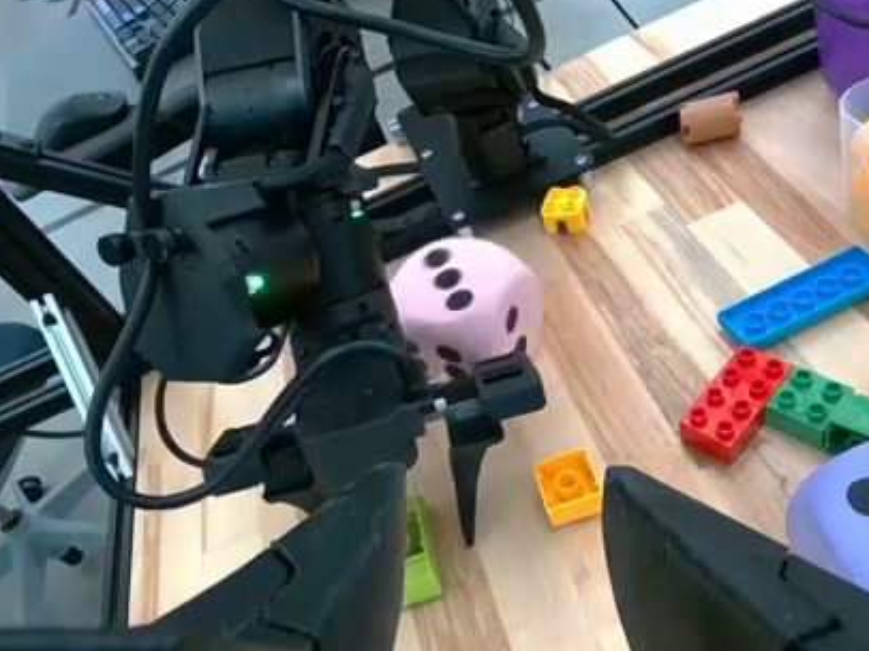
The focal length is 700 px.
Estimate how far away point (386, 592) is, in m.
0.086
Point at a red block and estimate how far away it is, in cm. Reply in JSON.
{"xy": [724, 420], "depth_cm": 37.5}
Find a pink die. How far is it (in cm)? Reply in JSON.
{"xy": [467, 292], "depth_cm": 42.0}
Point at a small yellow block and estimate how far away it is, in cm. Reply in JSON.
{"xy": [566, 200], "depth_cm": 53.3}
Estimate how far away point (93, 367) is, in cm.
53.6
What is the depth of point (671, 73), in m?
0.595
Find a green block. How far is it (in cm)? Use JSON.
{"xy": [424, 581], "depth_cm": 38.2}
